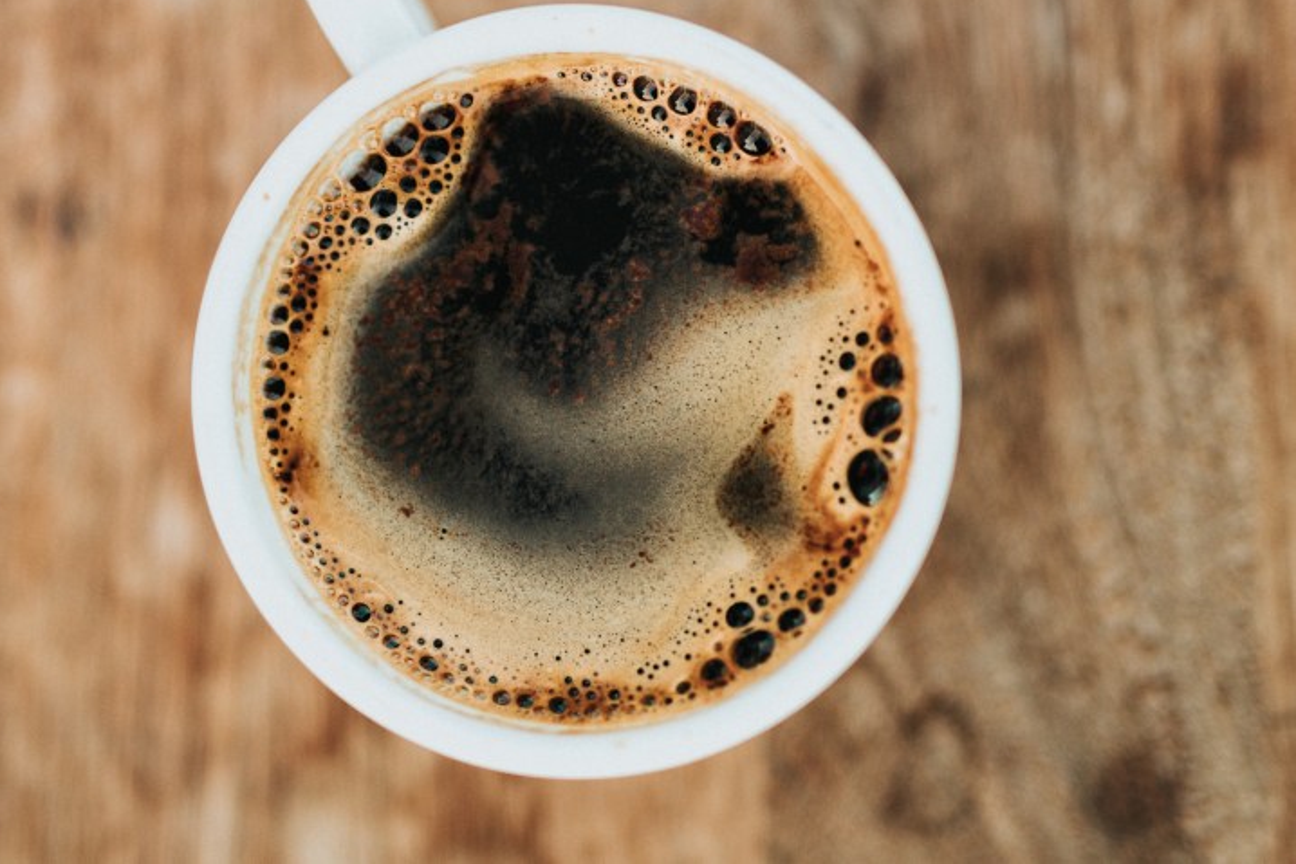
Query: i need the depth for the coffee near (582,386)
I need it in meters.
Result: Estimated at 0.180 meters.
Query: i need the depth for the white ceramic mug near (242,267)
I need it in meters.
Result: Estimated at 0.170 meters.
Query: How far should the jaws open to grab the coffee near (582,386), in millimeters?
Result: 78 millimeters
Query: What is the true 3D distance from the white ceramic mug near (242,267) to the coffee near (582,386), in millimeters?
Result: About 41 millimeters, straight-line.
